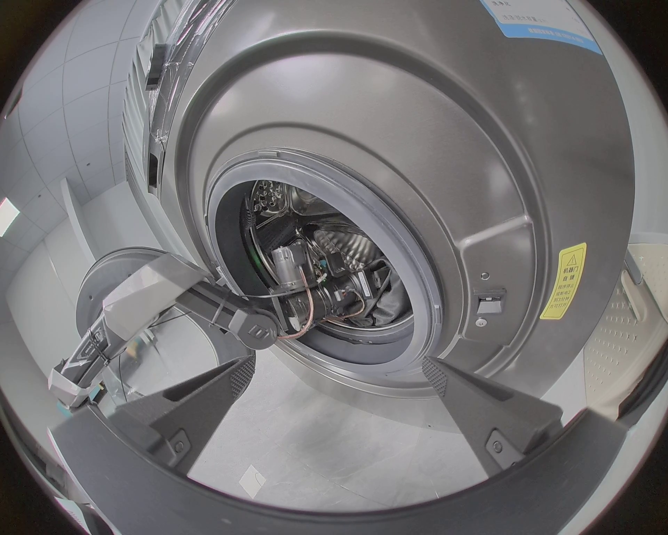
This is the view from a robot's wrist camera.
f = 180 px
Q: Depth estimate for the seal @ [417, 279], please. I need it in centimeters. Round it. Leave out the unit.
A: 11
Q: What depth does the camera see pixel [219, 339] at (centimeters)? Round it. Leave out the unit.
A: 32
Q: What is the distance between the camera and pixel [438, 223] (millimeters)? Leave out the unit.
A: 92
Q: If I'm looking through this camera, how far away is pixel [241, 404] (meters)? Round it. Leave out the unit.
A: 0.60
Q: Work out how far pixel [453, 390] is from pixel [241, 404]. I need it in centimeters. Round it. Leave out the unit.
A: 88
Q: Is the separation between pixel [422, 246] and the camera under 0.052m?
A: No.
